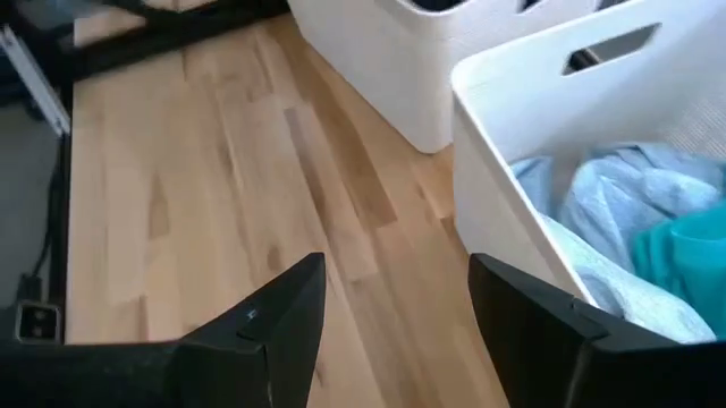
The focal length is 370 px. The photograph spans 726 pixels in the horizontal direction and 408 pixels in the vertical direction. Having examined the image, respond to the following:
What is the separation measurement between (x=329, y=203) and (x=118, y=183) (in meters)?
0.305

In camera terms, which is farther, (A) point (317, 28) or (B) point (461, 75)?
(A) point (317, 28)

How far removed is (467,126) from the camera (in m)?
0.243

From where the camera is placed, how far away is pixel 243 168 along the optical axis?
497mm

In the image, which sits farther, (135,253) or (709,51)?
(135,253)

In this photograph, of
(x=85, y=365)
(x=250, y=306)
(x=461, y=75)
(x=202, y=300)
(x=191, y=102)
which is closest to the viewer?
(x=85, y=365)

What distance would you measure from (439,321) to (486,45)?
0.914ft

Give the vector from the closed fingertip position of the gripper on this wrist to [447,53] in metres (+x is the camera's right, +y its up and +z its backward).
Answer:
(0.065, 0.164, -0.241)

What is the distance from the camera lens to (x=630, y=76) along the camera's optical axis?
292 mm

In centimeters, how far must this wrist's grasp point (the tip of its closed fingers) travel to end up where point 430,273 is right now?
30.8

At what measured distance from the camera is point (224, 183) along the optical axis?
49.0 cm

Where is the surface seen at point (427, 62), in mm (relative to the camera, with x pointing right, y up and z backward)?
(58, 140, -361)

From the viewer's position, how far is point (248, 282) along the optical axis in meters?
0.423

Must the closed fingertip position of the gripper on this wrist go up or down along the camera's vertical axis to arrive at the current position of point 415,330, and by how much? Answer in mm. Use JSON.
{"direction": "down", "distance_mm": 111}

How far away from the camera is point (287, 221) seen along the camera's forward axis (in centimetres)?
45.3

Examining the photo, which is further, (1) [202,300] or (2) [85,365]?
(1) [202,300]

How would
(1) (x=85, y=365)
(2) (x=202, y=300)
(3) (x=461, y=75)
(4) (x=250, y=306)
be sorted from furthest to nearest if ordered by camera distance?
1. (2) (x=202, y=300)
2. (3) (x=461, y=75)
3. (4) (x=250, y=306)
4. (1) (x=85, y=365)

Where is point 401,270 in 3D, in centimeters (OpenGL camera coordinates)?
(3.7, -7.3, -41.1)

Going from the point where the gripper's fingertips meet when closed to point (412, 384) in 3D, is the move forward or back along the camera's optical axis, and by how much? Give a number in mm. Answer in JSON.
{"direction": "forward", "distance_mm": 250}

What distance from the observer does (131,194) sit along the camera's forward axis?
497 mm

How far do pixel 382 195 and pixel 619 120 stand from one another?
0.255 metres

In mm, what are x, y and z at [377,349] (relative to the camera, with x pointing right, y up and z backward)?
(9, -148, -377)

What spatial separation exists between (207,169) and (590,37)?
0.456 m

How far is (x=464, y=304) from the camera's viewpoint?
388 mm

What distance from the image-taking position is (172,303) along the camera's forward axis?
42.1 cm

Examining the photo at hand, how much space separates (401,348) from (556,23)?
35.9 centimetres

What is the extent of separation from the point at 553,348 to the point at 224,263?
0.425m
